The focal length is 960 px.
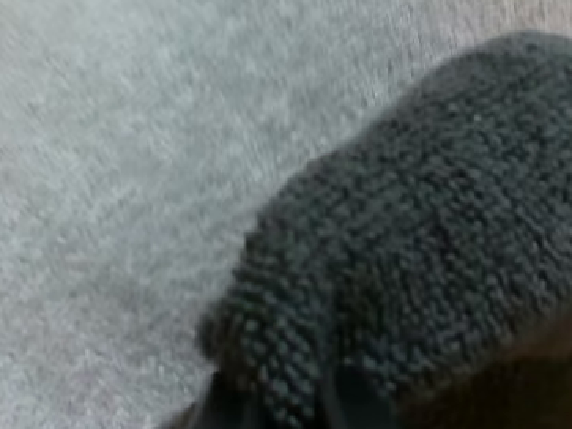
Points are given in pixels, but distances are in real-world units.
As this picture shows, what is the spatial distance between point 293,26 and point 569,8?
0.079 m

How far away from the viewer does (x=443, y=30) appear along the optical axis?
0.928ft

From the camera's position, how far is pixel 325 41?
0.289 m

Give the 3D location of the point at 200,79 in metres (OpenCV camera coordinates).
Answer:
(-0.026, -0.041, 0.293)

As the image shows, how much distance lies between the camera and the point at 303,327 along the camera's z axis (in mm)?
107

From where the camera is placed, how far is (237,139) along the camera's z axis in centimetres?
28.7

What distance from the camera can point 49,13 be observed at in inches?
11.23

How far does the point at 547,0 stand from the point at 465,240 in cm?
17.9

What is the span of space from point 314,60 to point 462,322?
0.181 metres

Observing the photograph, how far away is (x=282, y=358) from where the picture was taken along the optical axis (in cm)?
10.4

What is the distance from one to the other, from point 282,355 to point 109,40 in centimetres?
20.5

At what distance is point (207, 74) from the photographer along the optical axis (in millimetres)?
293

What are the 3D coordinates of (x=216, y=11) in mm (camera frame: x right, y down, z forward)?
(-21, -62, 293)

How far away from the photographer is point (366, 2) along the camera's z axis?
11.31 inches

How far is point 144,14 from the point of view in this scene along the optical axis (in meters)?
0.292

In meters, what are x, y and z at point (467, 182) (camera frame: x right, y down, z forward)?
(0.024, -0.004, 0.126)
